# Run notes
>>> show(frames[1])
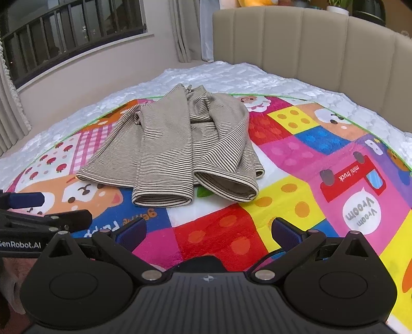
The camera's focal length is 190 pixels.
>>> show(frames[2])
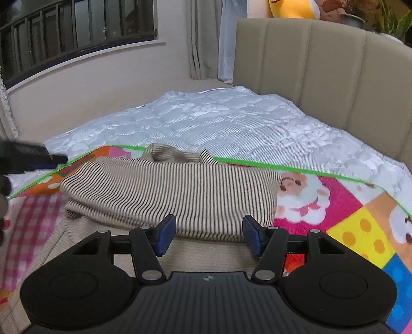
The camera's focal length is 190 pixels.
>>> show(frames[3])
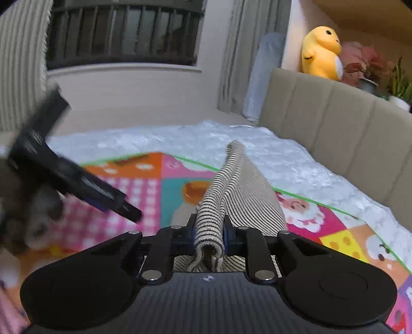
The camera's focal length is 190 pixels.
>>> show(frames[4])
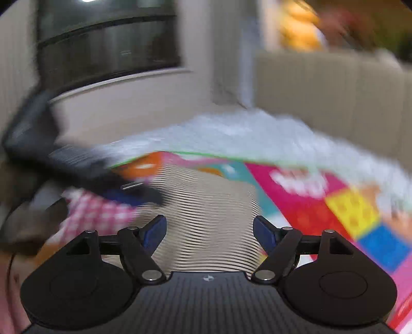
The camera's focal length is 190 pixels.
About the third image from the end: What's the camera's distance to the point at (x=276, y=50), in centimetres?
From the lens, the point at (x=276, y=50) is about 54.3 cm away.
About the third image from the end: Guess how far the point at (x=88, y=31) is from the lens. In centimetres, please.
The point at (x=88, y=31) sits 92.3 cm from the camera.
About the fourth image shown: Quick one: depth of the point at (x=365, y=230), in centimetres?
The depth of the point at (x=365, y=230) is 21.9 cm.
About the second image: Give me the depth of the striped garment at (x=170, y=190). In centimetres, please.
In camera coordinates, the striped garment at (x=170, y=190) has a depth of 21.3 cm.
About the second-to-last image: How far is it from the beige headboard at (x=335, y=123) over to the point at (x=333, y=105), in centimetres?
The vector from the beige headboard at (x=335, y=123) to the point at (x=333, y=105) has a length of 6.9 cm.
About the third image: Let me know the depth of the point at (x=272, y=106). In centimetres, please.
The point at (x=272, y=106) sits 85.9 cm from the camera.
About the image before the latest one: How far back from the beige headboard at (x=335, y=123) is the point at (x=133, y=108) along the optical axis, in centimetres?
Along the depth axis, the point at (x=133, y=108) lies beyond the beige headboard at (x=335, y=123) by 81.4 cm.
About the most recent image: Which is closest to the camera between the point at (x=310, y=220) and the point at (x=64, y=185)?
Looking at the point at (x=310, y=220) and the point at (x=64, y=185), what sits nearer the lens is the point at (x=64, y=185).
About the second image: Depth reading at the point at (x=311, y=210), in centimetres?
The camera's distance to the point at (x=311, y=210) comes out to 23.2 cm.
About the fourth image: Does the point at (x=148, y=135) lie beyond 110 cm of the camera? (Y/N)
N
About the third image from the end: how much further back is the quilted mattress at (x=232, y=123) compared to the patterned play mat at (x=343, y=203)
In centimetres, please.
How much farther the quilted mattress at (x=232, y=123) is than the patterned play mat at (x=343, y=203) from the camera: 21.8 cm.
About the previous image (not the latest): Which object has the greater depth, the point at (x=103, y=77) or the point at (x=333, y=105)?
Of the point at (x=103, y=77) and the point at (x=333, y=105), the camera is farther from the point at (x=103, y=77).
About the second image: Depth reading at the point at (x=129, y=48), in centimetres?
The point at (x=129, y=48) sits 110.6 cm from the camera.
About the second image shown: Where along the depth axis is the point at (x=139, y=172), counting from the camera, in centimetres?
The image puts the point at (x=139, y=172) at a depth of 23.5 cm.
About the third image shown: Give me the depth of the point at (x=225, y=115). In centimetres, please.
From the lens, the point at (x=225, y=115) is about 154.6 cm away.
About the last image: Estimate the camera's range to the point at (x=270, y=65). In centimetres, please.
The range from the camera to the point at (x=270, y=65) is 75.2 cm.
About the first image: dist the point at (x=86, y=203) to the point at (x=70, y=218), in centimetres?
Measured in 3D, the distance from the point at (x=86, y=203) to the point at (x=70, y=218) is 17.7 cm.
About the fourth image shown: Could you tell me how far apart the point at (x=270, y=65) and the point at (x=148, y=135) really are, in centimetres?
The point at (x=270, y=65) and the point at (x=148, y=135) are 62.9 cm apart.
